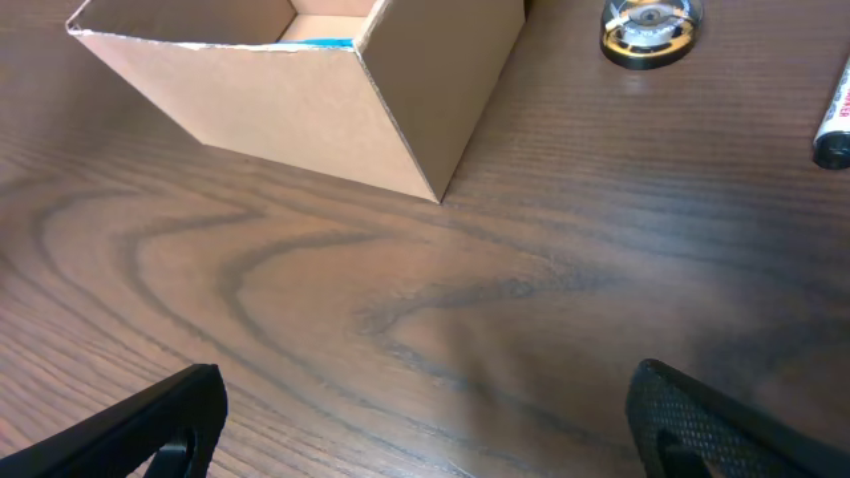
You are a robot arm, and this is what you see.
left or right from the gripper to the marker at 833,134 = right
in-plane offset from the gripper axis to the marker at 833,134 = right by 0.158m, up by 0.039m
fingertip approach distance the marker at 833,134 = 0.096m
